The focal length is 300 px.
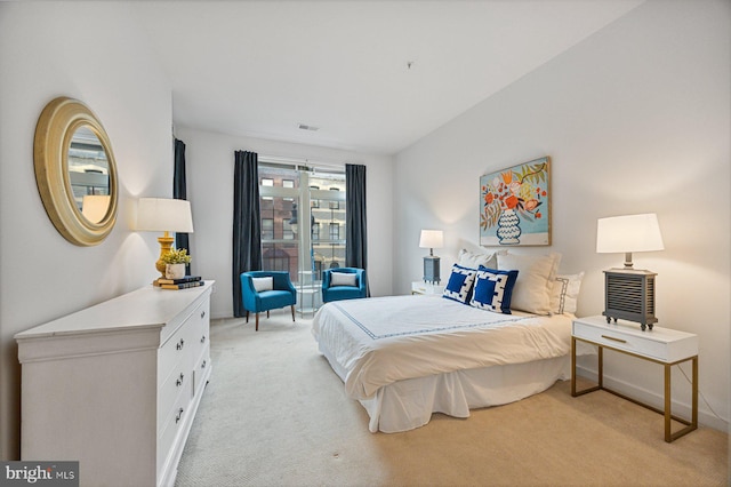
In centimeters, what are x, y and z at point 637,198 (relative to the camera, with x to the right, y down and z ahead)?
(209, -35, 231)

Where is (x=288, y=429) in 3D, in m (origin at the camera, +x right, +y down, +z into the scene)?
(-0.50, 1.20, 1.95)

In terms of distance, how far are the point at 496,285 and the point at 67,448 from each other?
9.34ft

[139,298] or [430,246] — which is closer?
[139,298]

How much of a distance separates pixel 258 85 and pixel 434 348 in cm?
322

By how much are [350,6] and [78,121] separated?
188 cm

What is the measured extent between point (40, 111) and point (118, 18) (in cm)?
119

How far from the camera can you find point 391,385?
1929mm

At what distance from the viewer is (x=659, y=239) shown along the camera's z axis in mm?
1922

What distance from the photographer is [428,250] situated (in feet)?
16.2

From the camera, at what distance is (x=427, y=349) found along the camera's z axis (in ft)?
6.61

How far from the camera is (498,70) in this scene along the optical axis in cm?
306

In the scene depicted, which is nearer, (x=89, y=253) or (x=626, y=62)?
(x=89, y=253)

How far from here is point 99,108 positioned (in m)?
1.83

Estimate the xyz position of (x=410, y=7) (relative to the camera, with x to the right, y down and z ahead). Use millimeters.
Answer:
(333, -1743, 2223)

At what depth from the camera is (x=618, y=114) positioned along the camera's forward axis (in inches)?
95.0

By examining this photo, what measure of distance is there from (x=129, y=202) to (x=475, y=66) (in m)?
3.27

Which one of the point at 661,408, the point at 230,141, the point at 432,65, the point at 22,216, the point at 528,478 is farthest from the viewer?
the point at 230,141

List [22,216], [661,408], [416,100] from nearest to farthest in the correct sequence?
1. [22,216]
2. [661,408]
3. [416,100]

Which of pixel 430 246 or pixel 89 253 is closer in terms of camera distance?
pixel 89 253

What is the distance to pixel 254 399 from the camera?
2.33m

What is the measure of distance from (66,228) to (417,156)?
4.68m

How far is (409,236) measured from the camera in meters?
5.50
